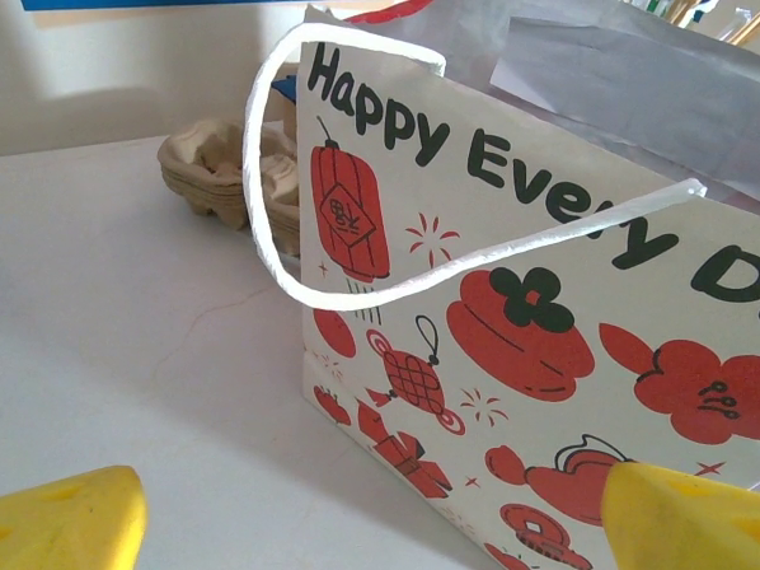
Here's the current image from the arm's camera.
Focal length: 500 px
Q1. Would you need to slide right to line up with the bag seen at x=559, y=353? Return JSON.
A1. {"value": true}

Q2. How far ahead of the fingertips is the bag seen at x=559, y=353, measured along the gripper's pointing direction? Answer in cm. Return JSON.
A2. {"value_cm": 8.0}

